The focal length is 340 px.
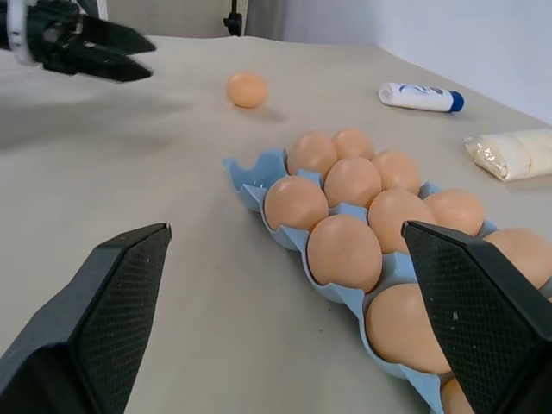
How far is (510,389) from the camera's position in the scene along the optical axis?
0.061 meters

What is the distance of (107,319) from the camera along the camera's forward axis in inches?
2.50

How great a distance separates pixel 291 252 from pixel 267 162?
0.078 metres

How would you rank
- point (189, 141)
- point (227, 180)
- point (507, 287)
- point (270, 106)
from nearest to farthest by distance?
point (507, 287), point (227, 180), point (189, 141), point (270, 106)

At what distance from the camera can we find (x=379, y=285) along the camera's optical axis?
18.9cm

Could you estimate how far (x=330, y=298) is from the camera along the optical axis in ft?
0.644

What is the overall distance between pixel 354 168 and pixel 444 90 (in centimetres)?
39.0

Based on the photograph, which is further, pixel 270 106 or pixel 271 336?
pixel 270 106

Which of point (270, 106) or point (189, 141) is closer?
point (189, 141)

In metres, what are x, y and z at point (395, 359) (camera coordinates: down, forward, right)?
(0.073, 0.160, 0.059)

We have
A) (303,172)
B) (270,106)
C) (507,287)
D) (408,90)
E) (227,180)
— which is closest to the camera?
(507,287)

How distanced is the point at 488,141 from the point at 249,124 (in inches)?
10.98

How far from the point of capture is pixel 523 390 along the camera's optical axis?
59 mm

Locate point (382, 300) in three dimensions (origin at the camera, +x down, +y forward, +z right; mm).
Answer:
(48, 169, 55)

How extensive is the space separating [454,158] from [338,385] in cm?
33.4

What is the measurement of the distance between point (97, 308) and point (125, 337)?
1.4 centimetres

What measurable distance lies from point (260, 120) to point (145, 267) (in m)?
0.340

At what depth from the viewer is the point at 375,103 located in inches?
20.54

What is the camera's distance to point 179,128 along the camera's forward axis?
353mm

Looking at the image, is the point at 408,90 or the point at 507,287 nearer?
the point at 507,287

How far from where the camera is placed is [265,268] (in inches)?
8.69

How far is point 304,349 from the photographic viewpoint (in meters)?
0.180

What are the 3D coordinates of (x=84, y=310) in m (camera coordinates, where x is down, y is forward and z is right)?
(0.019, 0.059, -0.032)
